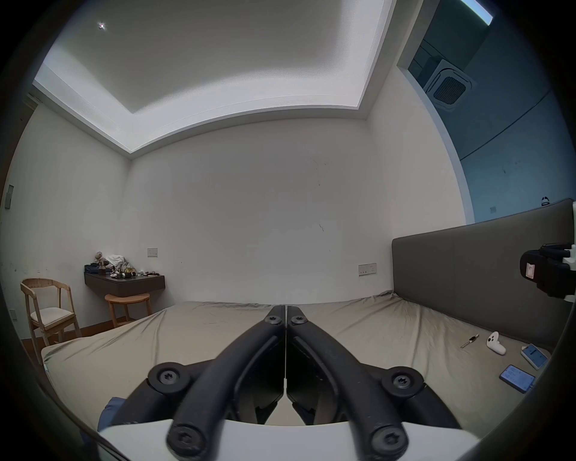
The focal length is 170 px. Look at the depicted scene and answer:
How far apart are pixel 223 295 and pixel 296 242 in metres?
0.82

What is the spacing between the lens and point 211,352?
2.013 feet

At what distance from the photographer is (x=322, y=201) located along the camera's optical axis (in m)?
1.47

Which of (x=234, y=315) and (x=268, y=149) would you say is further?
(x=268, y=149)

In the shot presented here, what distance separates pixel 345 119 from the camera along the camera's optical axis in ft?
5.15

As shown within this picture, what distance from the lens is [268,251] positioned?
1.44 meters

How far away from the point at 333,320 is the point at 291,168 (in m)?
1.30

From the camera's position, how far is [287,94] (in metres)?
1.44

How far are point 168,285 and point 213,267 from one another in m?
0.62

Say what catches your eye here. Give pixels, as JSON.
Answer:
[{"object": "wooden chair", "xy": [46, 308]}, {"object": "white controller", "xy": [495, 342]}]

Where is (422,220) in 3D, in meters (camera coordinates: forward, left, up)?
(0.982, -0.969, 0.079)

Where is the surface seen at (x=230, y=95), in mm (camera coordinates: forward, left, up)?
(1371, 616, 1451)

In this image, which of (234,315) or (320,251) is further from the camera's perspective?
(320,251)

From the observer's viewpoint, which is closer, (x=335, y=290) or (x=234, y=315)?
(x=234, y=315)

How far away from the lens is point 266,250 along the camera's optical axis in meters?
1.44

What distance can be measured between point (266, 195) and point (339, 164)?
2.459 ft

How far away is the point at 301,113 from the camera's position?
1.52 m

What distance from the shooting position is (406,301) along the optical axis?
1025 mm
